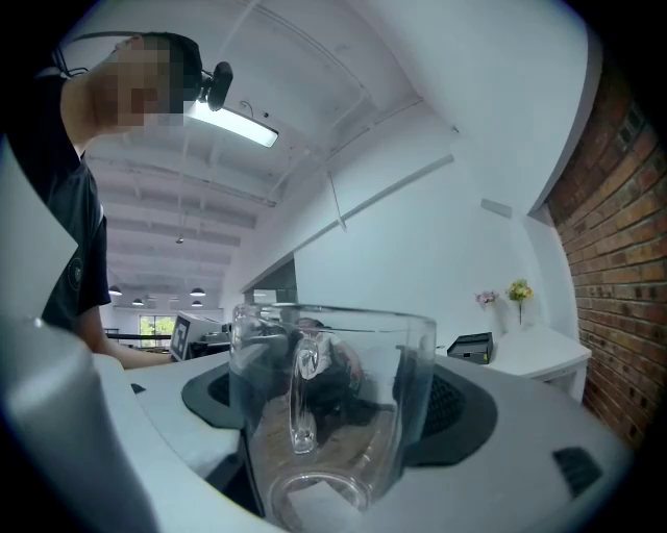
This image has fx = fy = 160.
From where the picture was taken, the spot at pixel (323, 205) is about 6.4 feet away.
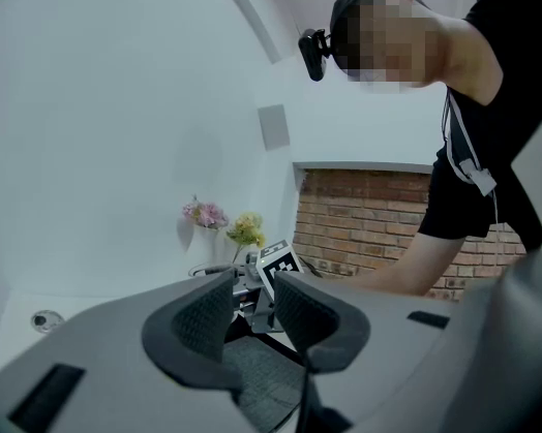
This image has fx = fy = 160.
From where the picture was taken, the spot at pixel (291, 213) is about 2.8 feet away.
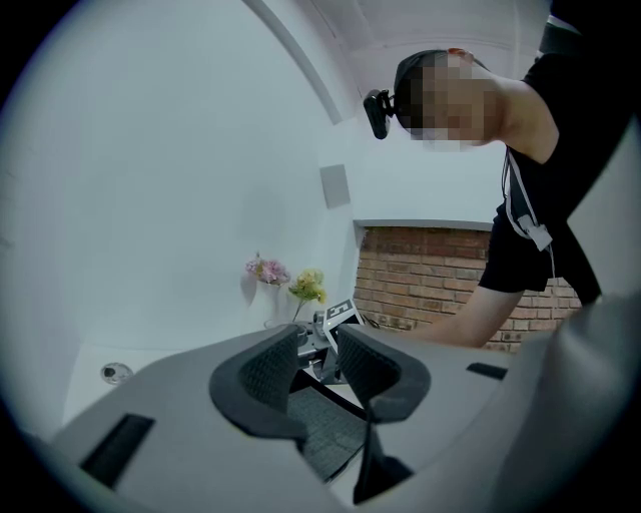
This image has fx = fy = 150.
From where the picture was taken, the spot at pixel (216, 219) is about 1.2 feet away.
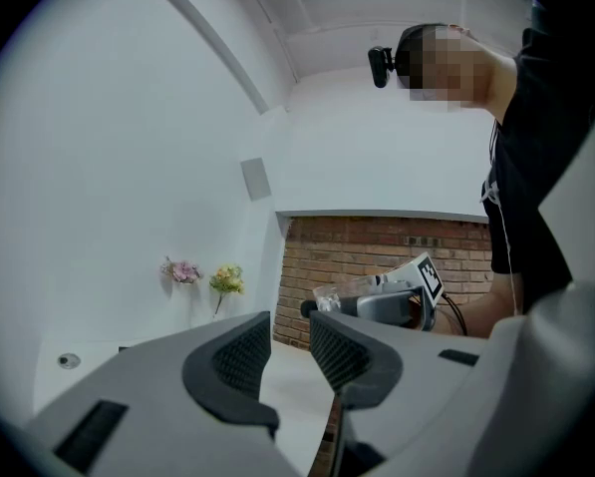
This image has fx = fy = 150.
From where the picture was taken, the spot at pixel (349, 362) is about 0.2 feet away.
